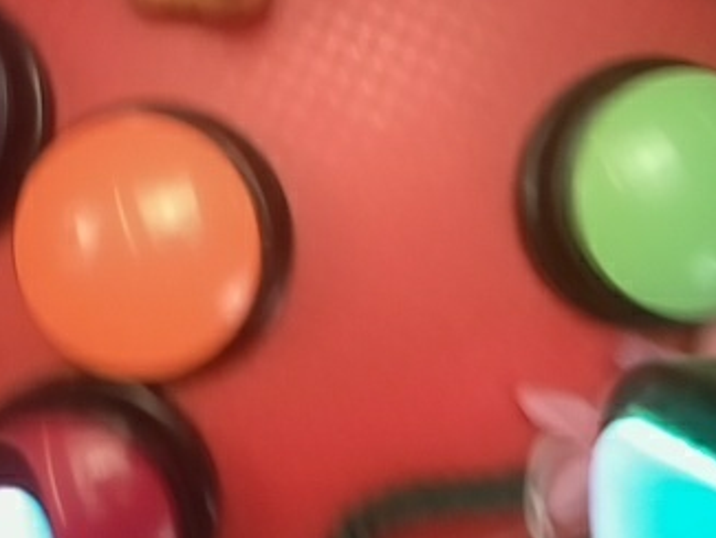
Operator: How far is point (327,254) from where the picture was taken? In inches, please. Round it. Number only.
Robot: 9
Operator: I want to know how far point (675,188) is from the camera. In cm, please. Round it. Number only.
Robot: 20
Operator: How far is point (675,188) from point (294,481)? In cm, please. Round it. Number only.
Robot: 15
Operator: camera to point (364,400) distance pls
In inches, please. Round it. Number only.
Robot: 9
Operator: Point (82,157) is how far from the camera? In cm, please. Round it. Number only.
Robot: 20
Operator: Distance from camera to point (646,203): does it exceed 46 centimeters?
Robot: no
